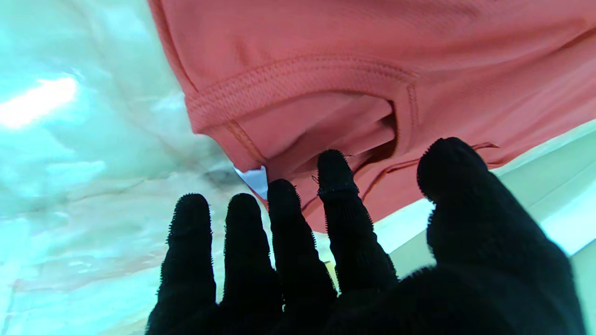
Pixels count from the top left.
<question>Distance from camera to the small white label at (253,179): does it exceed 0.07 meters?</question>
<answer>Yes.</answer>
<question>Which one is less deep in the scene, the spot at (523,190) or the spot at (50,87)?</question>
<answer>The spot at (50,87).</answer>
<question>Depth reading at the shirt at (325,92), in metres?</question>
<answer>0.122 meters.</answer>
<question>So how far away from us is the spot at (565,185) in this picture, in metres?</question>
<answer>0.418 meters.</answer>
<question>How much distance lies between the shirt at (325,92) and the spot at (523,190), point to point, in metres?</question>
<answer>0.483 meters.</answer>
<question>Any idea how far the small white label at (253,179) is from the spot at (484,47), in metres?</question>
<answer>0.143 meters.</answer>
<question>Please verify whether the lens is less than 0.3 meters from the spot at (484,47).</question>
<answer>Yes.</answer>
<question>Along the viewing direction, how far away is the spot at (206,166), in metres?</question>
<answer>0.146 meters.</answer>
